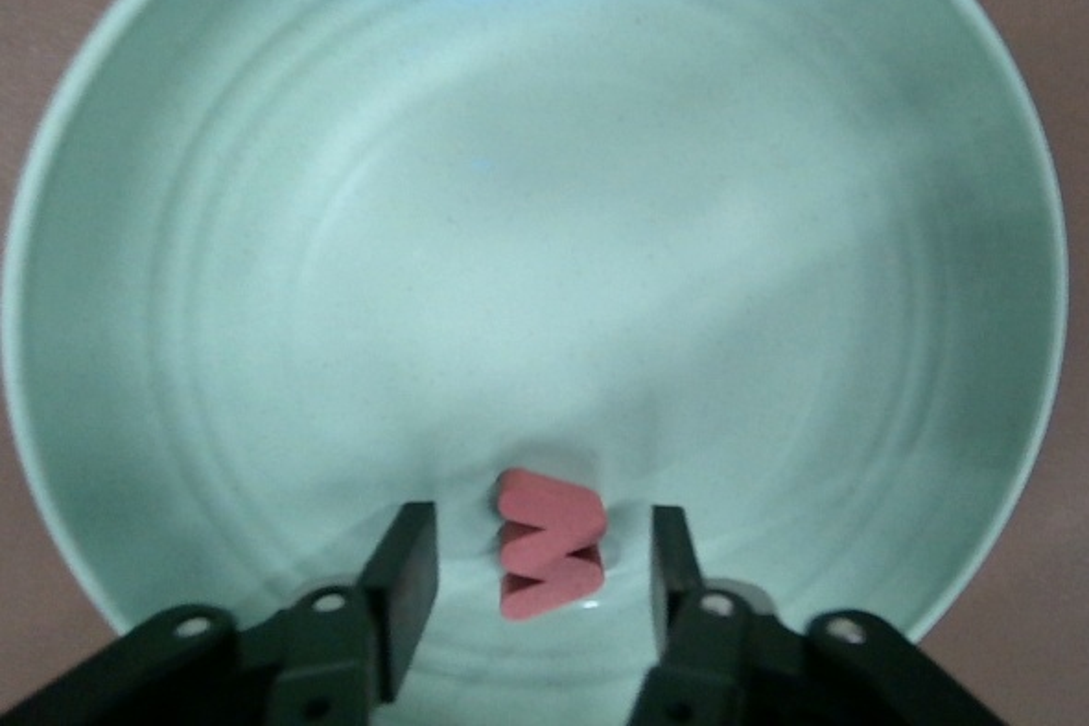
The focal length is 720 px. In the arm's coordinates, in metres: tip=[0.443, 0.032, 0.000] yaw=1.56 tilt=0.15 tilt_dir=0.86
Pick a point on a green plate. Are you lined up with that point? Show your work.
Green plate: pixel (616, 168)
Going straight down, the gripper lands at: (547, 546)
Offset right in the picture ≈ 0.017 m
Offset up in the picture ≈ 0.086 m
Picture right, in the arm's axes = (cos(yaw), sin(yaw)) = (cos(1.56), sin(1.56)) = (0.011, 1.000)
Picture up, in the arm's axes = (-sin(yaw), cos(yaw)) = (-1.000, 0.011)
Move = offset right × picture right + offset up × picture up = 0.017 × (0.011, 1.000) + 0.086 × (-1.000, 0.011) = (-0.086, 0.018) m
New position = tip + move = (0.443, 0.032) + (-0.086, 0.018) = (0.357, 0.050) m
Length of the move = √((-0.086)² + 0.018²) = 0.088 m
Lined up (within 0.02 m)? 0.088 ≥ 0.02, so no
